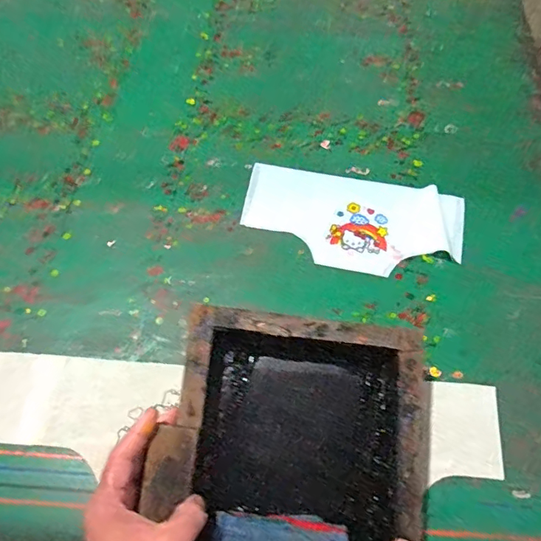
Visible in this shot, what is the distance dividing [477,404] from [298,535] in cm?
25.2

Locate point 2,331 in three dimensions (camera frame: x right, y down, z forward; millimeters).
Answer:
(-322, 74, 572)

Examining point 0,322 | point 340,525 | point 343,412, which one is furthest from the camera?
point 0,322

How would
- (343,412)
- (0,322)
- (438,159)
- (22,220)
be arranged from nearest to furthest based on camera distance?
1. (343,412)
2. (0,322)
3. (22,220)
4. (438,159)

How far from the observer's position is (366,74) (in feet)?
2.678

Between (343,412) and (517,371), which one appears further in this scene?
(517,371)

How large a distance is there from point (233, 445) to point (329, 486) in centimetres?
10.4

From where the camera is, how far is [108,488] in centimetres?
38.3

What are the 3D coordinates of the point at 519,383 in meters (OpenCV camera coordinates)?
(0.299, 0.136, 0.568)

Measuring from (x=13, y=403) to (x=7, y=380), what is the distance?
32mm

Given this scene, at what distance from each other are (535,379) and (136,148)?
0.630 metres

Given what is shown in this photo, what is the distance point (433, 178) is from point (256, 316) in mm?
390

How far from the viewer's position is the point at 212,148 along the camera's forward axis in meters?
0.729

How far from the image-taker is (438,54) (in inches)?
33.52

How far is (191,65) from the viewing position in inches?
31.91

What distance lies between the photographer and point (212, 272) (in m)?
0.620

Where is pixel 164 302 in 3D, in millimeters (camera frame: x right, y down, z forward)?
(-133, 40, 599)

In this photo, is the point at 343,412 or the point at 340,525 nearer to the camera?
the point at 340,525

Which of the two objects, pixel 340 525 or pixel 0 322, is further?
pixel 0 322

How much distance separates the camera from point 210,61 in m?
0.820

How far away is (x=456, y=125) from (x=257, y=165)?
324 millimetres

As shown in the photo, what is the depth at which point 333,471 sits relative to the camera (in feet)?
1.552

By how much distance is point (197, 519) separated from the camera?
1.277 ft
